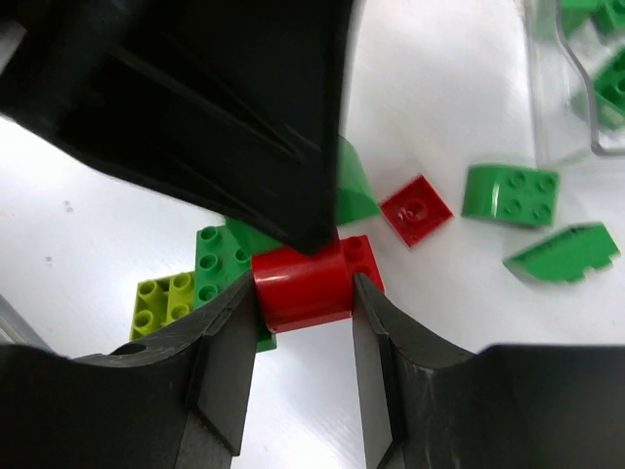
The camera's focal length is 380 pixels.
> Please work out how wide the red lego at (x=415, y=210) is.
A) 3 cm
B) 6 cm
C) 13 cm
A
> Ignore everything else; how wide is the green lego at (x=502, y=192)?
A) 3 cm
B) 6 cm
C) 2 cm
D) 11 cm
A
> Measure the red lego at (x=415, y=210) to the green lego at (x=502, y=192), straight line.
A) 5 cm
B) 7 cm
A
> What's the z-distance of the red lego at (x=415, y=210) from the camera?
A) 23 cm
B) 33 cm
A
